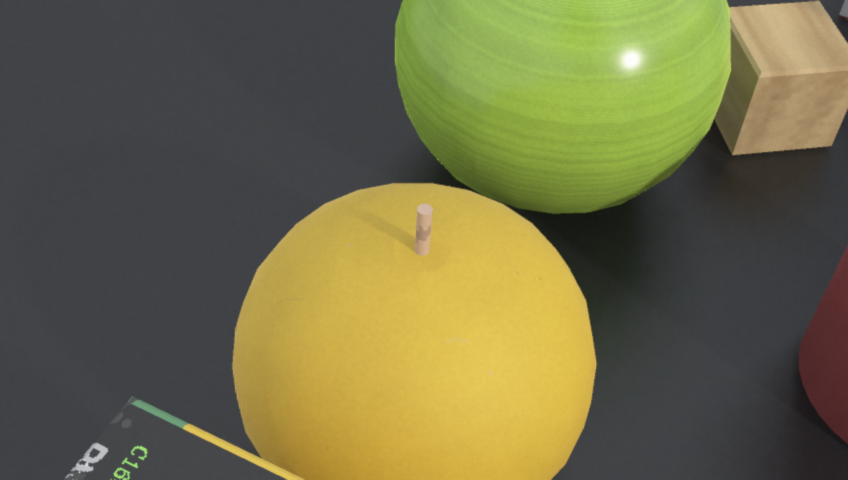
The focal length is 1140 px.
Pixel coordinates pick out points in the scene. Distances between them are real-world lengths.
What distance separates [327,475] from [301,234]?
0.04 m

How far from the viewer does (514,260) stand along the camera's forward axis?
198mm

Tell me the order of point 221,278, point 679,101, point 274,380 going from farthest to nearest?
point 221,278 → point 679,101 → point 274,380

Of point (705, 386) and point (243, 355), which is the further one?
point (705, 386)

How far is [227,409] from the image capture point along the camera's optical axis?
0.807 feet

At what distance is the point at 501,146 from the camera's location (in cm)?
24.9

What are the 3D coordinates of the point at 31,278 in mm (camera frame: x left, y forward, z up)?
(92, 267, -9)

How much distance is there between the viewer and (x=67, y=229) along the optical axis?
0.28m

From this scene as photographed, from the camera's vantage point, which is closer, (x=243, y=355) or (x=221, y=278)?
(x=243, y=355)

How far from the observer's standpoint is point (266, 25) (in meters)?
0.34

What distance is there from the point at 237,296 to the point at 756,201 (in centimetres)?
13.5

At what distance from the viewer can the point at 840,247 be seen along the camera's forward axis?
0.29 metres

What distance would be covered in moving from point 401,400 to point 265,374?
2.6 centimetres

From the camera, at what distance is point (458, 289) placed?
0.626ft

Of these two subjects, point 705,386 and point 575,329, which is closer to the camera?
point 575,329

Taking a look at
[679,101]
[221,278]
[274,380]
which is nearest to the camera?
[274,380]

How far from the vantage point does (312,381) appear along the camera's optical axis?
0.620 ft

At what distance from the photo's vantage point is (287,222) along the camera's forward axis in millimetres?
283

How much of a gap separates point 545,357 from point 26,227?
0.15 meters

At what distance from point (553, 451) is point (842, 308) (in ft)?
0.25

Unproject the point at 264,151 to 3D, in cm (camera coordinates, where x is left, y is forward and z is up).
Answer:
(4.2, 29.9, 2.3)

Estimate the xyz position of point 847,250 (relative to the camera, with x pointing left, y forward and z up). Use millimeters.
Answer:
(-88, 238, -2)
